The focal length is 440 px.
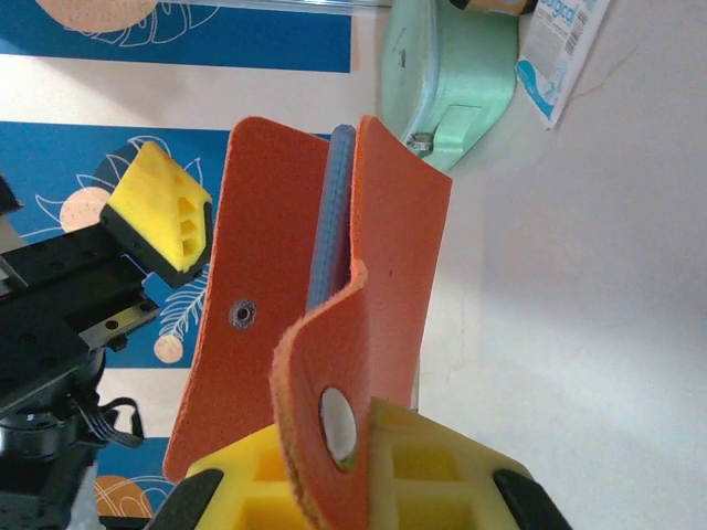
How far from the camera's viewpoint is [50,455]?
26.2cm

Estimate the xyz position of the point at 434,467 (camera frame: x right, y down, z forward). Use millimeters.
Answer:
(14, 34, 73)

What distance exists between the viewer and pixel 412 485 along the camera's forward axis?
61 millimetres

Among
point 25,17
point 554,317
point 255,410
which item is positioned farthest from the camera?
point 25,17

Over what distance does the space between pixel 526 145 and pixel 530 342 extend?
175 millimetres

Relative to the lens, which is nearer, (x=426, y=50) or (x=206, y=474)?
(x=206, y=474)

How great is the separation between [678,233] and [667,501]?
14.1cm

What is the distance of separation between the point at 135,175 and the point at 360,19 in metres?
0.671

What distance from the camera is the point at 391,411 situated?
84 millimetres

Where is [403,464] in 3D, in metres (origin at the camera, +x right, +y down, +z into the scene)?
(0.009, 0.033, 0.072)

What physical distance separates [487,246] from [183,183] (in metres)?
0.349

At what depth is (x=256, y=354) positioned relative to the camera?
0.141 m

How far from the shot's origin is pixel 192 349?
0.750m

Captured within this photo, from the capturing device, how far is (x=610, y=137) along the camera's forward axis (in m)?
0.276

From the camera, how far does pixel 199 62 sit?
72.2 centimetres

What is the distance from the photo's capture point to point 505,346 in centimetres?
42.2

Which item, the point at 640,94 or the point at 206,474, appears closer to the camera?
the point at 206,474
